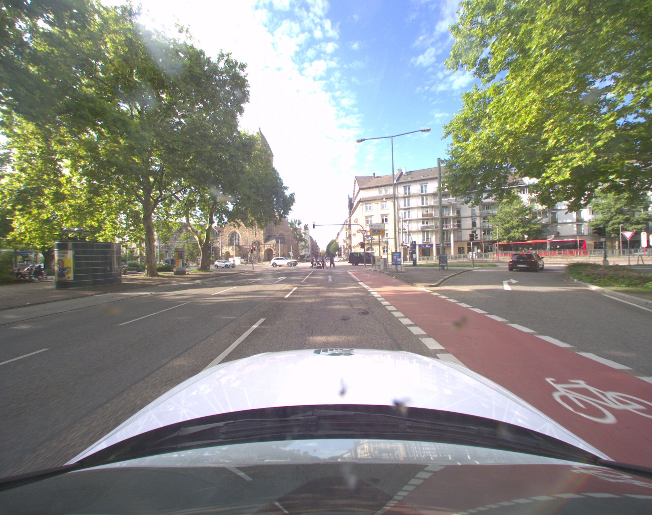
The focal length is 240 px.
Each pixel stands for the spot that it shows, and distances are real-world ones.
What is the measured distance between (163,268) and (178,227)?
355 inches

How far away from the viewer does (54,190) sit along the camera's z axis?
19.4m

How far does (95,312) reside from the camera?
8.15 meters

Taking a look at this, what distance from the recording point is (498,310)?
636 cm

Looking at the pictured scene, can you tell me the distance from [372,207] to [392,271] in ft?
148

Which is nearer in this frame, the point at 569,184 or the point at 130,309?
the point at 130,309

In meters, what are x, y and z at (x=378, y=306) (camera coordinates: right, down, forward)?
(1.41, 1.45, 7.16)

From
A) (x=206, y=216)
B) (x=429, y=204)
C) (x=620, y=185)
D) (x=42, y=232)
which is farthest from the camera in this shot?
(x=429, y=204)

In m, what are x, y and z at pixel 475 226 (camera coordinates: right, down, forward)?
(33.27, -6.64, 56.21)

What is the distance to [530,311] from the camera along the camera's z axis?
20.2 feet

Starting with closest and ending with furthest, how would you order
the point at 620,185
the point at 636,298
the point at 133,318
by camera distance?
the point at 133,318, the point at 636,298, the point at 620,185

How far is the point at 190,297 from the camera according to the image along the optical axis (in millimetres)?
10221

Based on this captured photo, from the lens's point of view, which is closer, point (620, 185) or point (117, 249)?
point (117, 249)

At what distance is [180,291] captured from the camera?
42.5 ft

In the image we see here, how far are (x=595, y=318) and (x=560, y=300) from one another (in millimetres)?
2326

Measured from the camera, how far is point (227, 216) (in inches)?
1431

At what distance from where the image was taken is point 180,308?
7.85 meters

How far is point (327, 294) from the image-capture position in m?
9.70

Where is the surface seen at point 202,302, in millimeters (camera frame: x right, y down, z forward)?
(-4563, 1652, 8721)

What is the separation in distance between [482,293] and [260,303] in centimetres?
800

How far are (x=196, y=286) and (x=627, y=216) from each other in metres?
63.5

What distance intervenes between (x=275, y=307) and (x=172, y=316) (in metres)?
2.74

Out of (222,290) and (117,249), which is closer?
(222,290)
